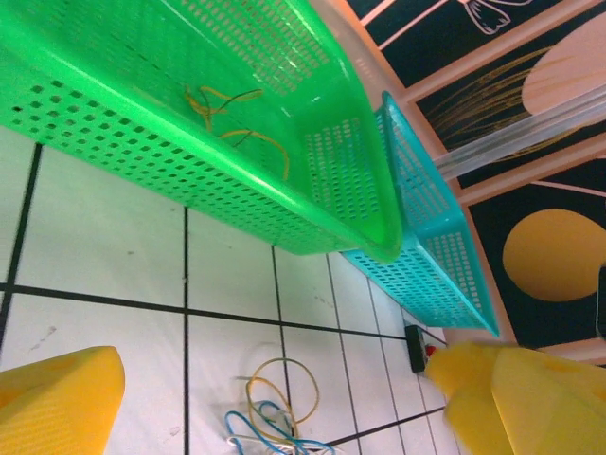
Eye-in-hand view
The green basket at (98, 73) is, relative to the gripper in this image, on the left.
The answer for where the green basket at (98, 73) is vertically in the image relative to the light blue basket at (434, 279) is up.
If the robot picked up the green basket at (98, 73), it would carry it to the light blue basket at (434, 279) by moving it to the right in the frame.
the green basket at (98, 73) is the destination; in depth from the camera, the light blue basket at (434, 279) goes closer
